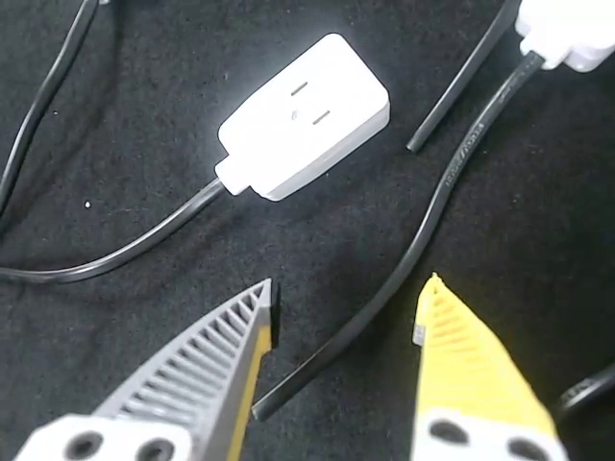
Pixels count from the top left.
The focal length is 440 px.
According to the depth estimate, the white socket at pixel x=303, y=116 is 132 mm from the camera.
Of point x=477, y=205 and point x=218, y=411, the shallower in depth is point x=218, y=411.
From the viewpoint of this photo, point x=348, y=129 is 130 mm away.
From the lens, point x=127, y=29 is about 178 mm away.
